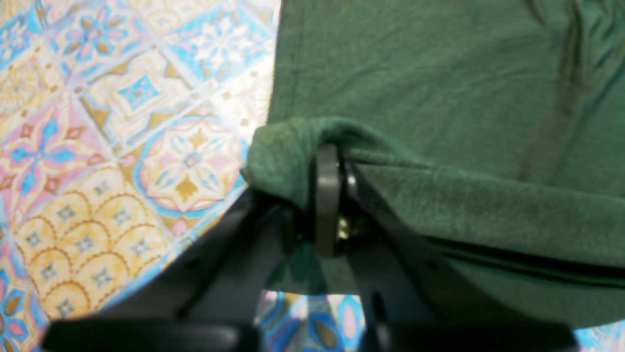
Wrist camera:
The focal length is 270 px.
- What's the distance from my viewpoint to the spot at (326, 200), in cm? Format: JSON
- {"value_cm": 9.6}
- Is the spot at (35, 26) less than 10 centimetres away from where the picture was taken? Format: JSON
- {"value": false}
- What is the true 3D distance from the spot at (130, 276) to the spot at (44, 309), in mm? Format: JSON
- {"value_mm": 58}
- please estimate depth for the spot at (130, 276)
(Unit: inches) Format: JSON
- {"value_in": 7.0}
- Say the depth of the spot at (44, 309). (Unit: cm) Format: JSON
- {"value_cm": 17.1}
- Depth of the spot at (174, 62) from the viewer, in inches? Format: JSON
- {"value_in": 9.6}
